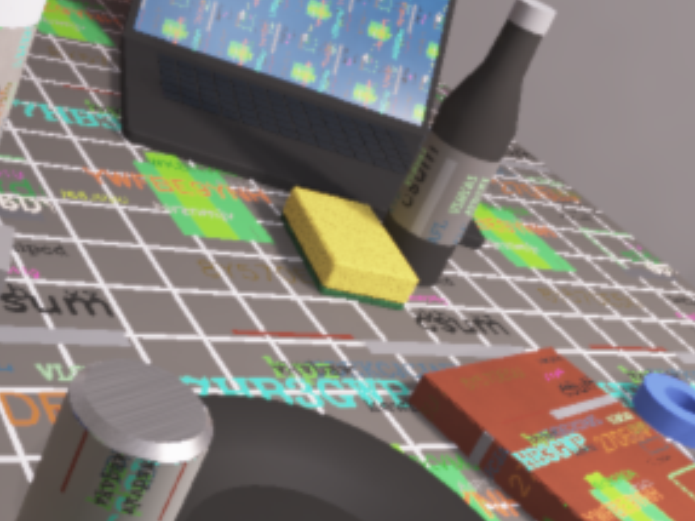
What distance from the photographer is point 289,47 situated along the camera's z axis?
115.8 cm

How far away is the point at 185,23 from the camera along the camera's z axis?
1.117 m

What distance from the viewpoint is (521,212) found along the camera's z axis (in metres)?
1.168

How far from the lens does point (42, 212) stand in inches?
29.80

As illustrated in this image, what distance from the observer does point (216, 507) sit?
1.881 ft

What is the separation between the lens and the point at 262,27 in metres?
1.148

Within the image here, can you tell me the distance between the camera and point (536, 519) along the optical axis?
69.6cm

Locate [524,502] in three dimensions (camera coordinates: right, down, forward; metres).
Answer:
(0.102, 0.142, 0.701)

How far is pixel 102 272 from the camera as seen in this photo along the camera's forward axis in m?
0.724

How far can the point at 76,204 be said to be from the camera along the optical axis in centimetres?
78.6

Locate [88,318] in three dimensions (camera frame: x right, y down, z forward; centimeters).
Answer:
(-15.4, 3.4, 67.3)
